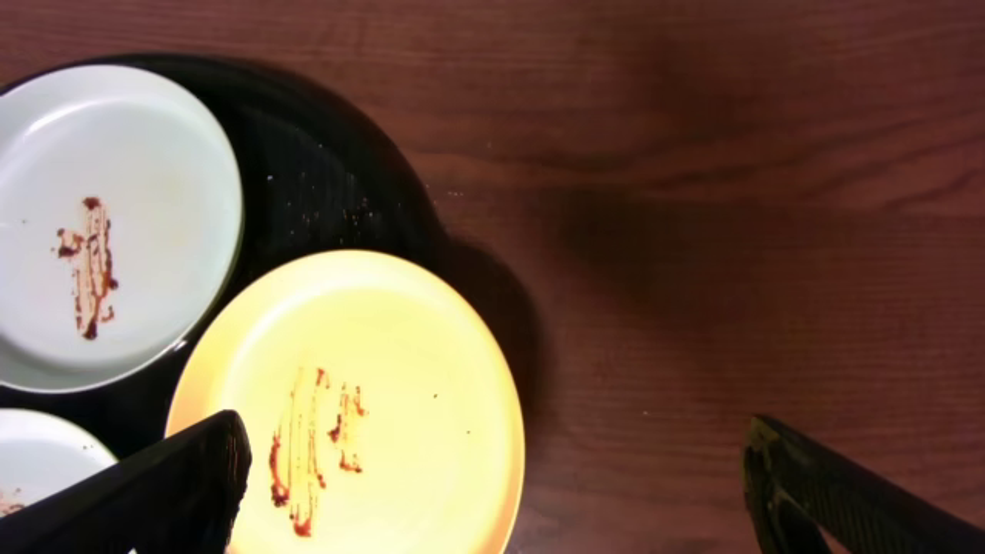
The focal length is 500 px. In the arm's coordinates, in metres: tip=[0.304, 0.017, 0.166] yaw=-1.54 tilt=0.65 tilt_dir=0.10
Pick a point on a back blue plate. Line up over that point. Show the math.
Back blue plate: pixel (106, 231)
Spot straight below the gripper: (501, 417)
Gap right in the picture ≈ -0.228 m
Gap up in the picture ≈ 0.097 m
Picture right, in the arm's axes = (cos(yaw), sin(yaw)) = (cos(-1.54), sin(-1.54)) = (0.031, -1.000)
Picture up, in the arm's axes = (-sin(yaw), cos(yaw)) = (1.000, 0.031)
Move = gap right × picture right + gap up × picture up = -0.228 × (0.031, -1.000) + 0.097 × (1.000, 0.031) = (0.090, 0.231) m
Goal = tip + move = (0.304, 0.017) + (0.090, 0.231) = (0.394, 0.248) m
Distance to move = √(0.090² + 0.231²) = 0.248 m
Lined up to begin with (within 0.02 m)? 0.248 ≥ 0.02, so no
